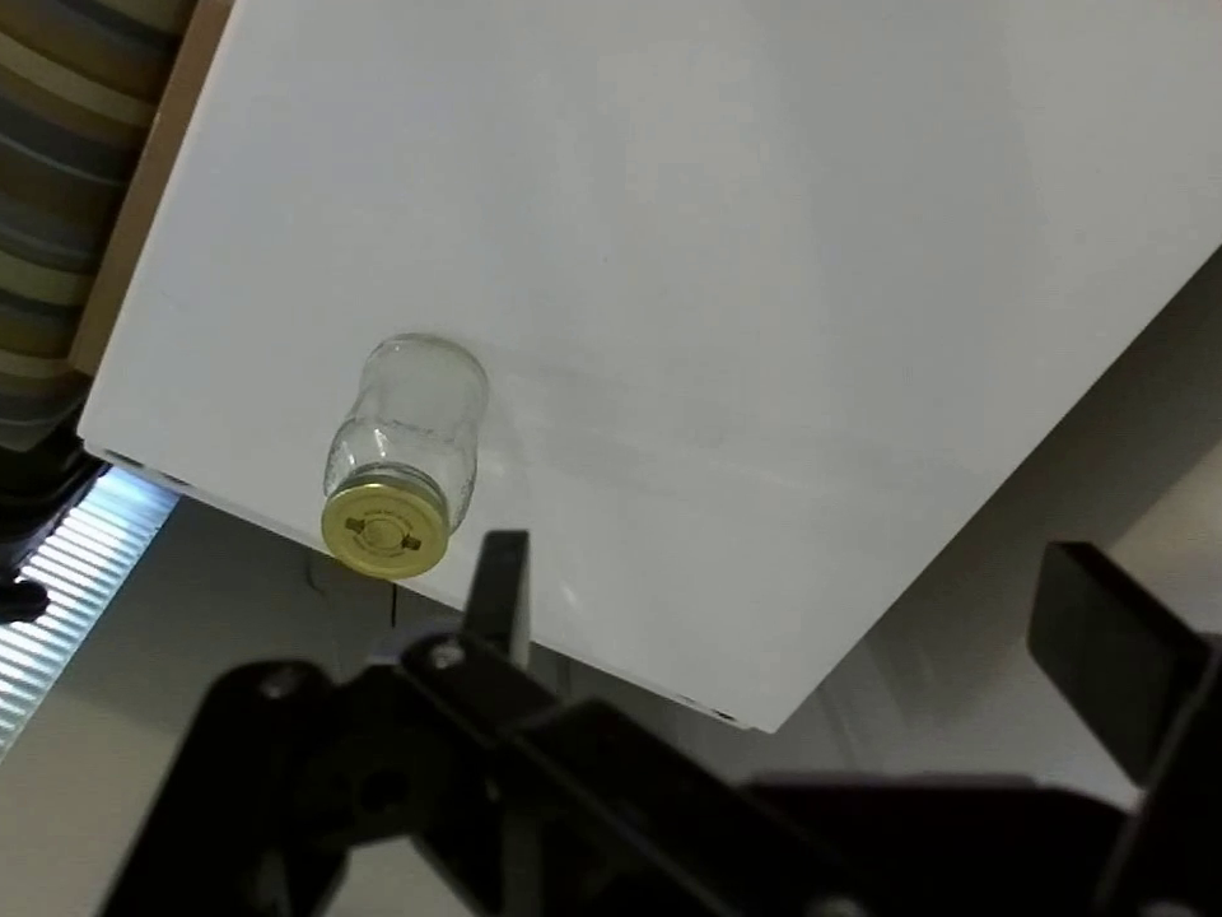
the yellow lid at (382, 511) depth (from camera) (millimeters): 478
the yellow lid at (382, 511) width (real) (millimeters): 64
